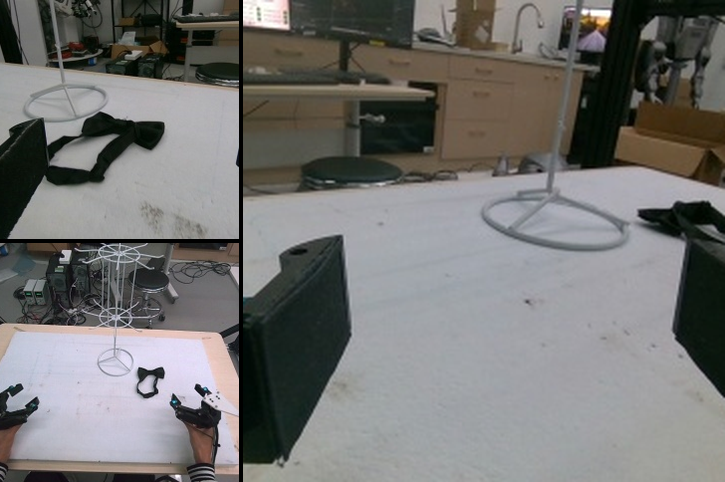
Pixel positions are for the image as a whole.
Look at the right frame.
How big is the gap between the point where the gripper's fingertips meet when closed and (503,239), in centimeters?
29.2

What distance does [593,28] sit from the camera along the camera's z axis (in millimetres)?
2889

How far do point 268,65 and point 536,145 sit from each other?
1707mm

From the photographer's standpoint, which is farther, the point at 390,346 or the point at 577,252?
the point at 577,252

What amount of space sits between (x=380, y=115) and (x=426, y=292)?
76.56 inches

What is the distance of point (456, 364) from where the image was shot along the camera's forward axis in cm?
22.0

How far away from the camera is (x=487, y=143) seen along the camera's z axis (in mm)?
2557

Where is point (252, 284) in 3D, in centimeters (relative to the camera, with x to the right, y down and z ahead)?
(-14.6, 2.7, 26.8)

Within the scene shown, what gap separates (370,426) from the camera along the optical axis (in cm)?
17.4

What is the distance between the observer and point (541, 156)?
9.176ft

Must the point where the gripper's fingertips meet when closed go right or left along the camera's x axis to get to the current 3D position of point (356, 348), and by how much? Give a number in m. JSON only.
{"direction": "left", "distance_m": 0.071}

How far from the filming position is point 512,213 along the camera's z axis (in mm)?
496

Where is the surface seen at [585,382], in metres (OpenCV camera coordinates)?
(0.051, 0.071, 0.221)

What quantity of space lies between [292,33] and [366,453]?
183.6 cm

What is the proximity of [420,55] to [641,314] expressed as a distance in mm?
2058

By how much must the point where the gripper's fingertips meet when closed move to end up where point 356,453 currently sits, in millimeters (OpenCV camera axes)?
(-54, 72, 47)

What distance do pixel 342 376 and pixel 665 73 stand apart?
9.811ft

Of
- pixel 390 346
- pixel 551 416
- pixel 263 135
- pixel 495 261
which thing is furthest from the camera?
pixel 263 135

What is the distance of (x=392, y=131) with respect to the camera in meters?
2.162

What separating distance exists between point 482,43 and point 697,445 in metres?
2.605

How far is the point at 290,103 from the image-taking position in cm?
149.4

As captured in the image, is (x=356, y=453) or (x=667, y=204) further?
(x=667, y=204)

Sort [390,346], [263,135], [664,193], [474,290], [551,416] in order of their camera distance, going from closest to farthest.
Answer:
[551,416]
[390,346]
[474,290]
[664,193]
[263,135]

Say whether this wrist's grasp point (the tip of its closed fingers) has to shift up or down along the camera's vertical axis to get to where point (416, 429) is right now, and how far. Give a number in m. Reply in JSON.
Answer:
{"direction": "down", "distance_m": 0.069}

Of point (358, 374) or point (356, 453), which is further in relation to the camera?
point (358, 374)

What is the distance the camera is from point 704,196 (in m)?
0.727

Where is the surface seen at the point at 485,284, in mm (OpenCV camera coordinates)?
(0, 31, 315)
